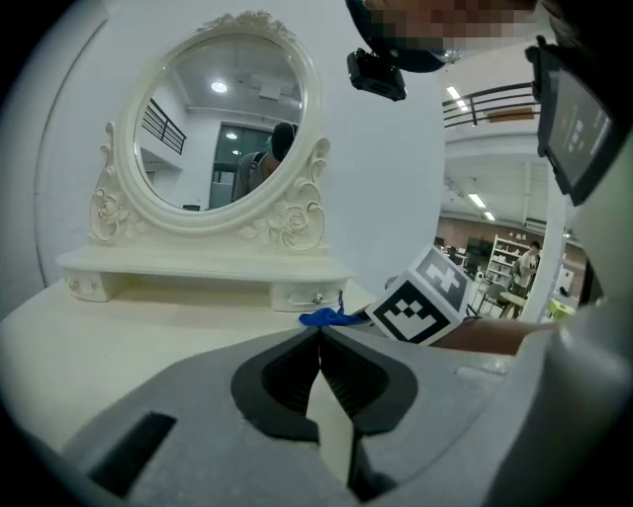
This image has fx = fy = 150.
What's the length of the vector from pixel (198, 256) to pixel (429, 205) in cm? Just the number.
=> 92.1
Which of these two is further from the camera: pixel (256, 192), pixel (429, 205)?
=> pixel (429, 205)
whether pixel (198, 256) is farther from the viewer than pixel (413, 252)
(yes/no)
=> No.
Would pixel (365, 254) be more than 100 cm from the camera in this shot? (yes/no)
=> No.
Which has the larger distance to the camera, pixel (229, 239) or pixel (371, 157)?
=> pixel (371, 157)
